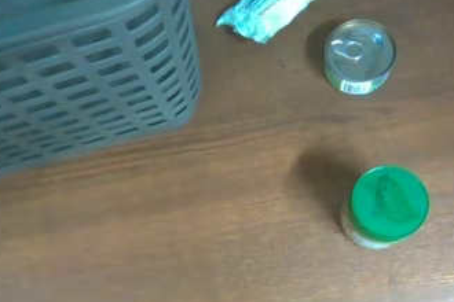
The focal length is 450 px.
[request] If the camera panned right, would the green-lidded jar's distance from the centre of the view grow?
[reply] no
[request] Which image half, left or right, should the arm drop a lid in so it shares a side with the green-lidded jar?
[reply] right
